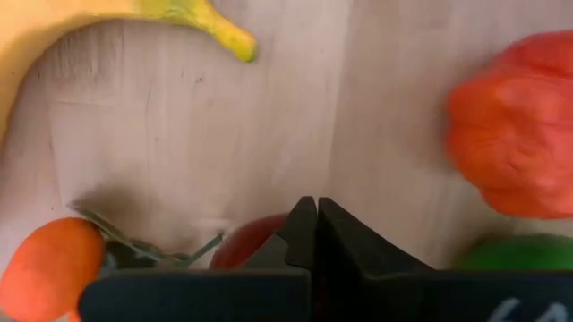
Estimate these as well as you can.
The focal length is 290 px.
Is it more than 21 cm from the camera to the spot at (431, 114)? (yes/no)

No.

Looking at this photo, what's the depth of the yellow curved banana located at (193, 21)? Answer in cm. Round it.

11 cm.

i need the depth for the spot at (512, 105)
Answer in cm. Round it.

10 cm.

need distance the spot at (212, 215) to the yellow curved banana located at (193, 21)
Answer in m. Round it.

0.09 m.

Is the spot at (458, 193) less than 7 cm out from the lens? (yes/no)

No.

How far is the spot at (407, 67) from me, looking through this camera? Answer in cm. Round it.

14 cm.

